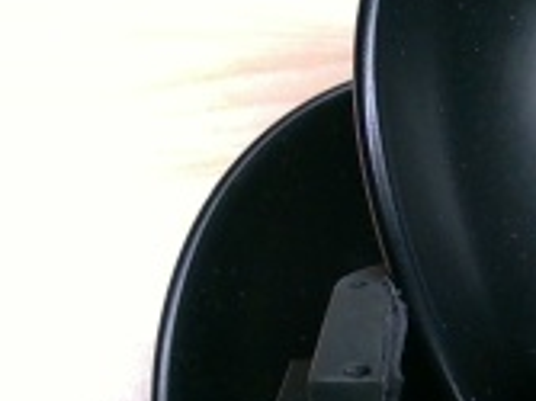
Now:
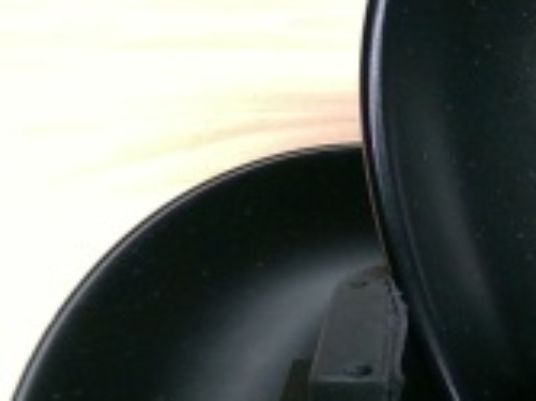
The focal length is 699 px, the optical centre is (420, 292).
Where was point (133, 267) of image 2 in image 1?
[280, 157]
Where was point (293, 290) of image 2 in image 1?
hidden
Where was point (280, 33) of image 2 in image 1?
out of view
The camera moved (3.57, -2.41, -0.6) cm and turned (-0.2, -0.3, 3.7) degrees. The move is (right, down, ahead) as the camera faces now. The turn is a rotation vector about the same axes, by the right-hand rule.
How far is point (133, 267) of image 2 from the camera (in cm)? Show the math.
Same point in image 1: (280, 157)
Lens distortion: small
With the camera's turn undone = (280, 157) rotated by (0.2, 0.3, -3.7) degrees = (275, 164)
Parallax in x = 275 - 133 = 142 px
Pixels from centre = 275 - 420 = -145 px
Depth = (focal length * move right - pixels from centre * move ahead) / parallax = (699 * 3.57 - (-145) * (-0.6)) / 142 = (2495.43 - 87) / 142 = 2408.43 / 142 = 17.0 cm
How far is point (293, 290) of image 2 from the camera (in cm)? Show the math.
Same point in image 1: hidden, so can't triangulate
Depth ~ 19.4 cm
